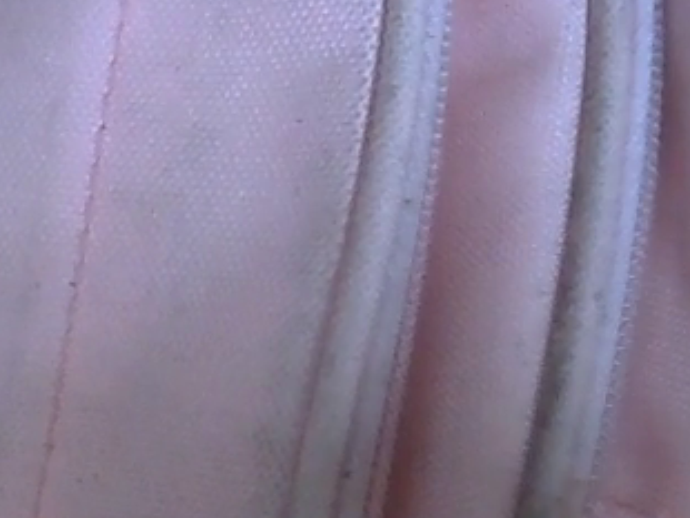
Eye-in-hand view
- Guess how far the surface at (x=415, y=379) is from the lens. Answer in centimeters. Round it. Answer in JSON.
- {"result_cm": 10}
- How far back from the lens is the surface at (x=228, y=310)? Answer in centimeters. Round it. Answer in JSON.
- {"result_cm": 9}
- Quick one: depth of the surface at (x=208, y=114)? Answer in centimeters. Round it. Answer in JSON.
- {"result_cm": 10}
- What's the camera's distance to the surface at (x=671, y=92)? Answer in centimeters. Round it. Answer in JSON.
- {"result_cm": 11}
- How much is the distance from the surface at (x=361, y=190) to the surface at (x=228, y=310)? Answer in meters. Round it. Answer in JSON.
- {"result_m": 0.02}
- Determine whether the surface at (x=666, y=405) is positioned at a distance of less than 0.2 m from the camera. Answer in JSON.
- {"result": true}
